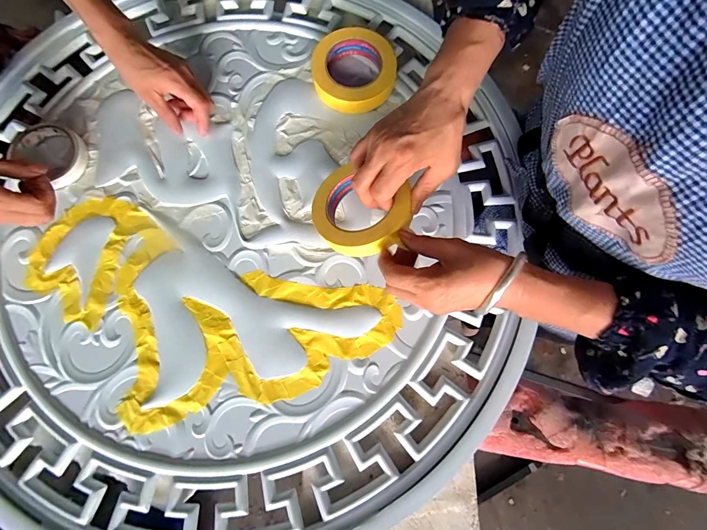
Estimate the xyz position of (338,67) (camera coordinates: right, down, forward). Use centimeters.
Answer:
(-2.2, -29.3, 49.2)

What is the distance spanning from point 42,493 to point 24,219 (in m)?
0.31

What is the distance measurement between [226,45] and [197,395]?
1.658 ft

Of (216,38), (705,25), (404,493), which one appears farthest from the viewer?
(216,38)

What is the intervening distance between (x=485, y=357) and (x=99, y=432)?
46.6 centimetres

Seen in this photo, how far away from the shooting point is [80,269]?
42.9cm

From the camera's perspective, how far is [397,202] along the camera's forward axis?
0.35 m

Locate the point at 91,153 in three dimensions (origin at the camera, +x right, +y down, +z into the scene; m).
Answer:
(-0.368, -0.158, 0.467)

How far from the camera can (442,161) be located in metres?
0.32

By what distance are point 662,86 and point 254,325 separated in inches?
16.02

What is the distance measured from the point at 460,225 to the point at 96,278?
1.572 ft

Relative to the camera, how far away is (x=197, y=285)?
1.390 ft

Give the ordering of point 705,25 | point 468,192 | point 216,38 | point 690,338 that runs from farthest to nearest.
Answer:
point 216,38
point 468,192
point 690,338
point 705,25

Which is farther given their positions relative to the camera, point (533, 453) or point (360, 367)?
point (533, 453)

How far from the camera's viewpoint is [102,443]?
15.10 inches

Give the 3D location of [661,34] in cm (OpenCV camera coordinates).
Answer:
(16.8, -12.6, 18.1)

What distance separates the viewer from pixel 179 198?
44.8cm

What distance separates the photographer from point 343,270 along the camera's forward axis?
1.399 feet

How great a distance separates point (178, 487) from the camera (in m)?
0.37

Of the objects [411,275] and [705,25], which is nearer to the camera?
[705,25]

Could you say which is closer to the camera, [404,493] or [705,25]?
[705,25]

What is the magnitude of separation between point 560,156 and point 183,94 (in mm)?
427

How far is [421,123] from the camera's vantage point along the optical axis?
306 millimetres
